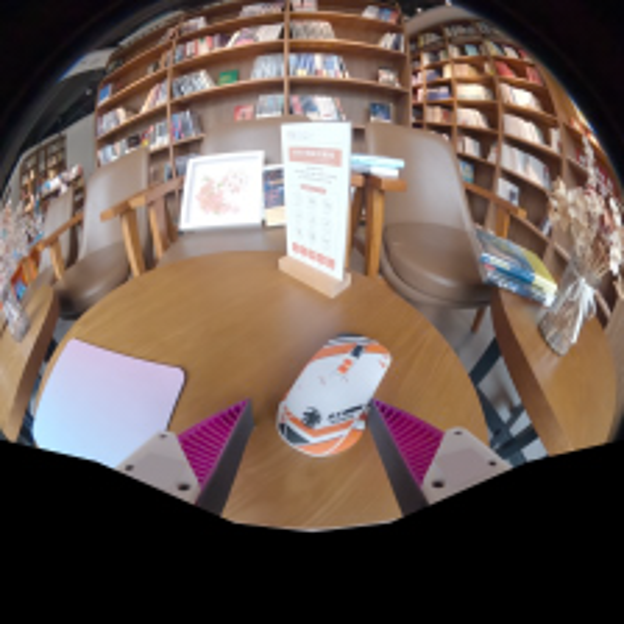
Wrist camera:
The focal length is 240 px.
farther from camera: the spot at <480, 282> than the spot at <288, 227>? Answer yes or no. Yes
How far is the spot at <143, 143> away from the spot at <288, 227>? ~201.4 centimeters
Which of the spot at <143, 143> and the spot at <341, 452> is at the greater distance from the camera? The spot at <143, 143>
